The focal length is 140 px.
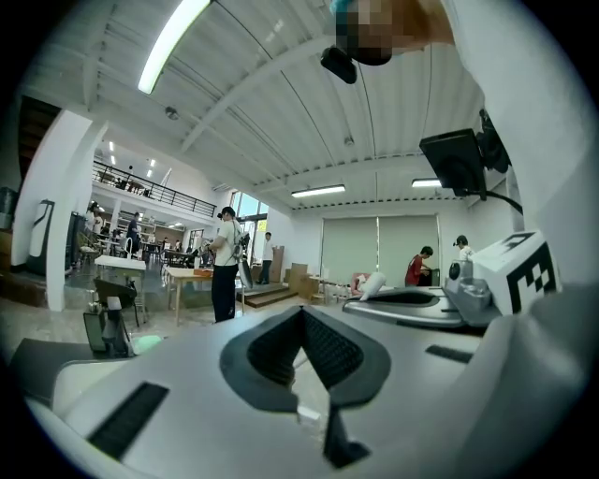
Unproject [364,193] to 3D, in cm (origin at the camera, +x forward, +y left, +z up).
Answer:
(298.2, -147.2, 100.5)

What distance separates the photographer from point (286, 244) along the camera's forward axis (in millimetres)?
4202

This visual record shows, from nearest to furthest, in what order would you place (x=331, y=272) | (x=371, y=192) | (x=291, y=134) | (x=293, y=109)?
1. (x=293, y=109)
2. (x=291, y=134)
3. (x=371, y=192)
4. (x=331, y=272)

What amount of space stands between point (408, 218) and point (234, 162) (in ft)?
13.677

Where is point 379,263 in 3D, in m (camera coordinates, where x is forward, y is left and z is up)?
(3.240, -1.995, -0.665)

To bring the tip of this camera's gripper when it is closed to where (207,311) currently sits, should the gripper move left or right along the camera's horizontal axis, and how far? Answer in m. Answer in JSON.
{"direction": "left", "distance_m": 1.472}

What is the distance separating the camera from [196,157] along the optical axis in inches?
73.34

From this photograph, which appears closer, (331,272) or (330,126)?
(330,126)

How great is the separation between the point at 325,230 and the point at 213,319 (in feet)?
10.803

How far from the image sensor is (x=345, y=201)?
11.731ft

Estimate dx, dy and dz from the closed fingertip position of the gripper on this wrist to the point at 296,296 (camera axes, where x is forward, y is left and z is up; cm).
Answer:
(329.3, 10.8, -144.7)

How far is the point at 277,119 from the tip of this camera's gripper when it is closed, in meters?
1.967

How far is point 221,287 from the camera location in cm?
139.6

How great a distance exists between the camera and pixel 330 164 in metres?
2.178

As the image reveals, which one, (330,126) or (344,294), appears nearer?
(330,126)

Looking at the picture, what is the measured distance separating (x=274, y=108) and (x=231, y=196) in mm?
3570

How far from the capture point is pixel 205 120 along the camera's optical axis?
116.8 centimetres

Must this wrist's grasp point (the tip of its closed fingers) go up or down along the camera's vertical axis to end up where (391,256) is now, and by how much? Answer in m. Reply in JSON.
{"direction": "down", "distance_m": 0.444}

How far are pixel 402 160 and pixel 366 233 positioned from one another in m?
2.140

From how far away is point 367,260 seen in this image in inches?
132.81

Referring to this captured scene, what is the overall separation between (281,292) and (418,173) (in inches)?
151.16

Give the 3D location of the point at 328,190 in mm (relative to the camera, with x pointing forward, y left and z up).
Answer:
(2429, -516, 839)

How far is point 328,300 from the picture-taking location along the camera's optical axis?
125.82 inches

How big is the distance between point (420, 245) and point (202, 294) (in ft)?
15.670

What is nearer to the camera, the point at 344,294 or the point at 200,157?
the point at 200,157

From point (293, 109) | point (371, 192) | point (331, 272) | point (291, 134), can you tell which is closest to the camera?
point (293, 109)

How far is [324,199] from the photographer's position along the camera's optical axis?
11.713 ft
